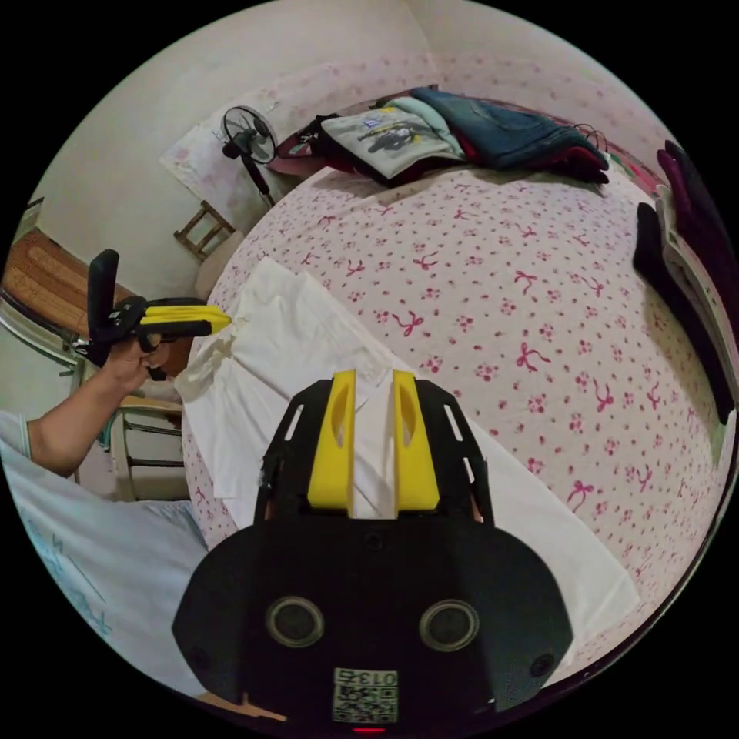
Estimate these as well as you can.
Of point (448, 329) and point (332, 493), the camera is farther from point (448, 329).
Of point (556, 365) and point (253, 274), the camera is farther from point (253, 274).
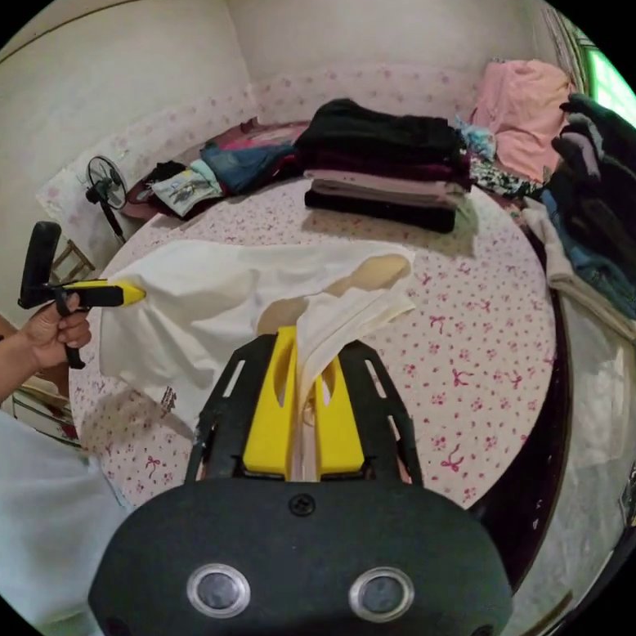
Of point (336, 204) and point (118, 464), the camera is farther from point (336, 204).
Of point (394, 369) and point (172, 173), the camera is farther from point (172, 173).
